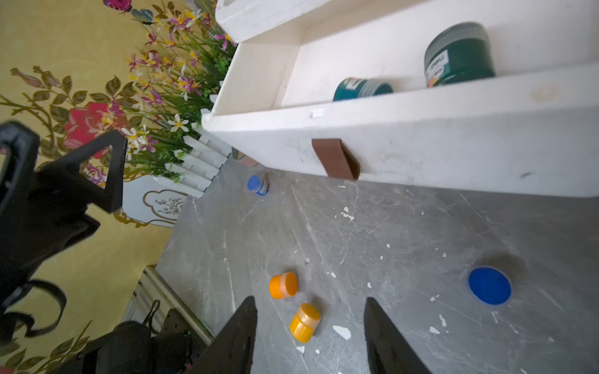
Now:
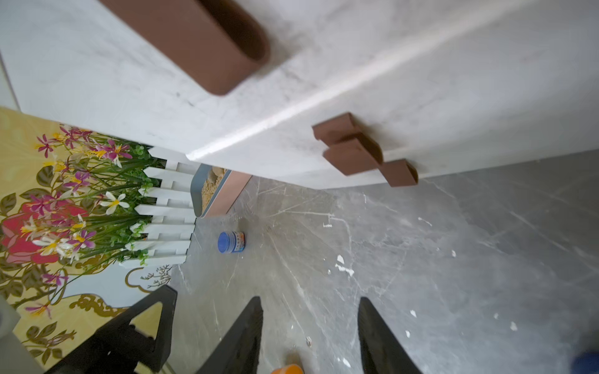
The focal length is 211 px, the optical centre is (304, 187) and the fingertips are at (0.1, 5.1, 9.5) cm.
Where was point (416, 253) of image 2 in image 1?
[400, 211]
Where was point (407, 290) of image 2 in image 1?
[388, 232]
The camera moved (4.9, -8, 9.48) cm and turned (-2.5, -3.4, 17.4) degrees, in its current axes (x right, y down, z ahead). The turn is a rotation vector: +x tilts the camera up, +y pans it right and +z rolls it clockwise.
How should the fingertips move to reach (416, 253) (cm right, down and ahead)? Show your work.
Same point in image 1: (400, 211)
Lens distortion: small
Without the rotation = (400, 211) rotated by (2.5, 3.4, -17.4) degrees = (417, 170)
Parallax in y = 170 − 253 = -83 px
Pixels from centre = 170 − 187 = -17 px
Depth = (focal length × move down − pixels from centre × move ahead) ÷ parallax = (211 × (-8) − (-17) × 9.48) ÷ (-83) = (-1688 − (-161.16)) ÷ (-83) = -1526.84 ÷ (-83) = 18.4 cm
Right of the camera ≈ 9.8 cm
Down from the camera ≈ 5.4 cm
Offset = (right, down, depth) − fingertips = (9.8, 5.4, 18.4) − (0.1, 5.1, 9.5) = (9.7, 0.3, 8.9) cm
Would the fingertips close on that exact spot? no
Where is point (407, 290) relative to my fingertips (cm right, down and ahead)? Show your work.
Same point in image 1: (388, 232)
Lens distortion: small
Without the rotation = (388, 232) rotated by (2.5, 3.4, -17.4) degrees = (411, 194)
Parallax in y = 194 − 290 = -96 px
Pixels from centre = 194 − 187 = 7 px
Depth = (focal length × move down − pixels from centre × move ahead) ÷ parallax = (211 × (-8) − 7 × 9.48) ÷ (-96) = (-1688 − 66.36) ÷ (-96) = -1754.36 ÷ (-96) = 18.3 cm
Right of the camera ≈ 9.0 cm
Down from the camera ≈ 8.4 cm
Offset = (right, down, depth) − fingertips = (9.0, 8.4, 18.3) − (0.1, 5.1, 9.5) = (8.9, 3.3, 8.8) cm
Would the fingertips close on that exact spot? no
